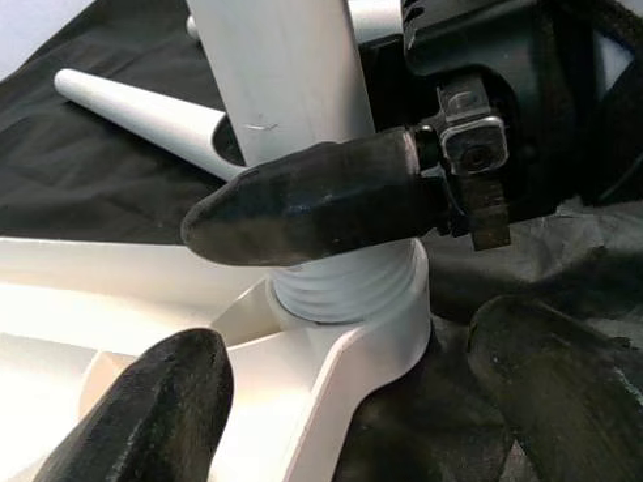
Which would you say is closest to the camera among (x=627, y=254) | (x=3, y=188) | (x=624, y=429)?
(x=624, y=429)

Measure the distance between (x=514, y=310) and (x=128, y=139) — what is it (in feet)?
1.043

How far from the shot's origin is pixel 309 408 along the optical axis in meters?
0.144

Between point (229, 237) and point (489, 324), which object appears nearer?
point (489, 324)

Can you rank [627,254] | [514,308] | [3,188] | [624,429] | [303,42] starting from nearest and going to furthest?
[624,429] → [514,308] → [303,42] → [627,254] → [3,188]

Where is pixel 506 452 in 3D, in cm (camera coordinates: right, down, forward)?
(5.6, 6.4, 15.8)

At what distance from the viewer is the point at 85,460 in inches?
2.35

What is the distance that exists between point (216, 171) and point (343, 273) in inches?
6.22

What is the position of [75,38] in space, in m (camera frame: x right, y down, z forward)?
(-0.240, -0.197, 0.517)

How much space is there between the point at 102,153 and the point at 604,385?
34.4 centimetres

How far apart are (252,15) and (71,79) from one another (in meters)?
0.348

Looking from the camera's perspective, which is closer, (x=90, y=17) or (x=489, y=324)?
(x=489, y=324)

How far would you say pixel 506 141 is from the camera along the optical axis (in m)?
0.107

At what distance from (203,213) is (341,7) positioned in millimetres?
58

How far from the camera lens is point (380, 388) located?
0.596 feet

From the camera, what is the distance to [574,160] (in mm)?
112

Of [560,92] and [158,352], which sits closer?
[158,352]

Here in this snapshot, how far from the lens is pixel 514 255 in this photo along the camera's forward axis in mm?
209

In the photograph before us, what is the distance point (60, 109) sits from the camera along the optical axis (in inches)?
16.36

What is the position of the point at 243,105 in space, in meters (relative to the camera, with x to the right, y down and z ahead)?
(-0.019, -0.033, 0.129)

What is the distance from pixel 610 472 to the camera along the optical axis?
0.065m

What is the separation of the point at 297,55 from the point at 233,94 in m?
0.019

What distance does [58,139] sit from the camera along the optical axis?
0.380 m
